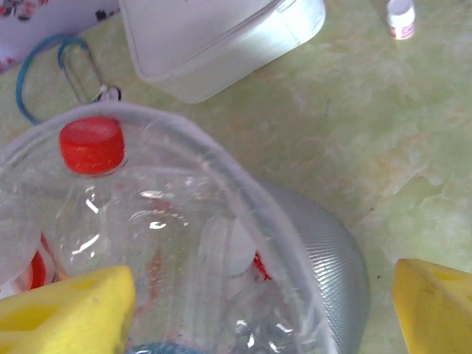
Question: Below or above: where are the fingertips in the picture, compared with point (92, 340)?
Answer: above

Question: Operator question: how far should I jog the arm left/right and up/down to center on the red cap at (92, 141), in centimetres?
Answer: 8.2 cm to the left; 0.5 cm up

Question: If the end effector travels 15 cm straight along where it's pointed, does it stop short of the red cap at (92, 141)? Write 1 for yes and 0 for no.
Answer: 0

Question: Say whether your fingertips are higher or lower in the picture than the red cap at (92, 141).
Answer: lower

